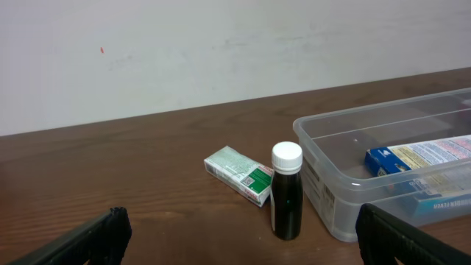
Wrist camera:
With the gripper as reference, the dark bottle seen at [287, 153] sits to the right.
The gripper's remaining advance to be level with the dark bottle seen at [287, 153] is 12.6 cm.
